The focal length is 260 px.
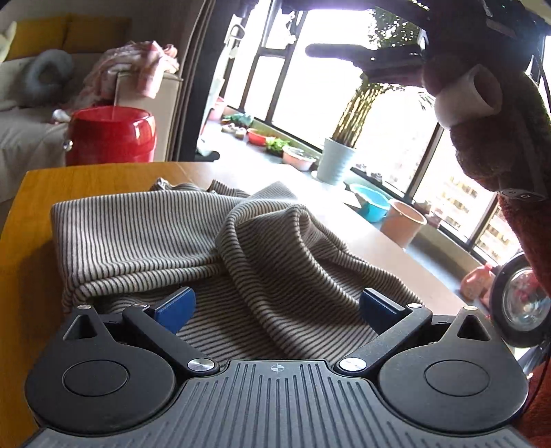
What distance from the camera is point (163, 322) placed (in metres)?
0.102

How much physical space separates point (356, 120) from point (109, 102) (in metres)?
1.821

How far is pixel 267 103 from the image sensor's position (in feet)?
10.333

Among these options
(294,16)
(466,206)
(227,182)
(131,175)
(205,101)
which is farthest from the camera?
(294,16)

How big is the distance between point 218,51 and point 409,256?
4.780 ft

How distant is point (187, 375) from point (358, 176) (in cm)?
234.4

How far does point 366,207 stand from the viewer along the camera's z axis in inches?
70.74

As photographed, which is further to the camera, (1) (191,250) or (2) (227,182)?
(2) (227,182)

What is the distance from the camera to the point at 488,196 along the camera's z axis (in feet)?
4.870

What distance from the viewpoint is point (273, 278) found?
0.207 m

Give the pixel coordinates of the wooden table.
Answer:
(31, 193)

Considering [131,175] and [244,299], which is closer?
[244,299]

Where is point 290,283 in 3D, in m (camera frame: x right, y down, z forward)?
(0.011, 0.045, 0.203)

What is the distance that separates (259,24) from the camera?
9.556ft

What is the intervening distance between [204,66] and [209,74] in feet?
0.314

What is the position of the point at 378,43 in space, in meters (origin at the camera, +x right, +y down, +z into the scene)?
(0.862, -1.559, 1.644)

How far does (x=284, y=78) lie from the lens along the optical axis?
2796 mm

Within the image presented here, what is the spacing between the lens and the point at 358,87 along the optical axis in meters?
1.847
